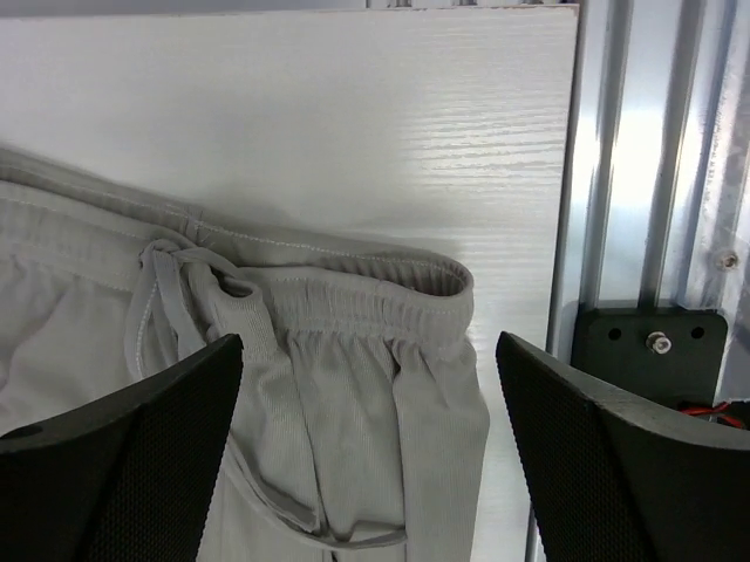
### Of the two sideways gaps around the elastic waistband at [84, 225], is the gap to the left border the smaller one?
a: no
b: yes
b

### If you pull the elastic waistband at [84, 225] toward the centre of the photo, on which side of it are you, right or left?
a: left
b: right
b

